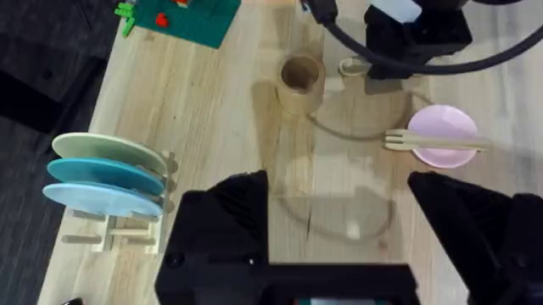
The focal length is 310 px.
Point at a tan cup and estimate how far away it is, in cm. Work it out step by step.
Position in the image: (300, 77)
Endpoints: (296, 113), (304, 54)
Size in the image = sqrt((304 - 296)**2 + (113 - 54)**2) = 60 px
Actual size ~ 7.2 cm
Distance = focal length * actual size / size in the image = 310 * 7.2 / 60 = 37.2 cm
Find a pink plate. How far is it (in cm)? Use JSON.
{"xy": [439, 121], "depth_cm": 37.5}
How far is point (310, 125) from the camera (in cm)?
39.8
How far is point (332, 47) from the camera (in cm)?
42.6
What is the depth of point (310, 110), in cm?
39.3
